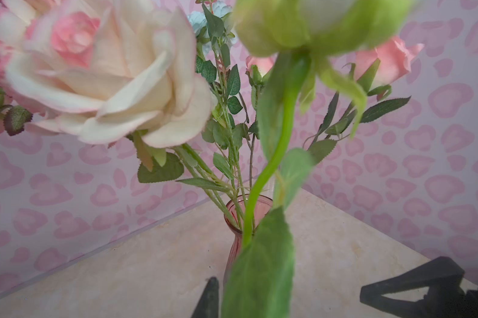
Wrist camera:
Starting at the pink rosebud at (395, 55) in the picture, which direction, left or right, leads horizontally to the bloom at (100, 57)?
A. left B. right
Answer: A
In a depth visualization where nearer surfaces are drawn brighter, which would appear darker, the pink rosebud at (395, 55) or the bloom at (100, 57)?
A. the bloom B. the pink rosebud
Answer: B
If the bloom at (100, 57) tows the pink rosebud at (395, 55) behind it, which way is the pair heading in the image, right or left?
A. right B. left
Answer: B
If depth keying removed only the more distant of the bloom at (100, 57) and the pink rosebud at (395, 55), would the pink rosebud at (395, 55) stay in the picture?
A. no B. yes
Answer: A
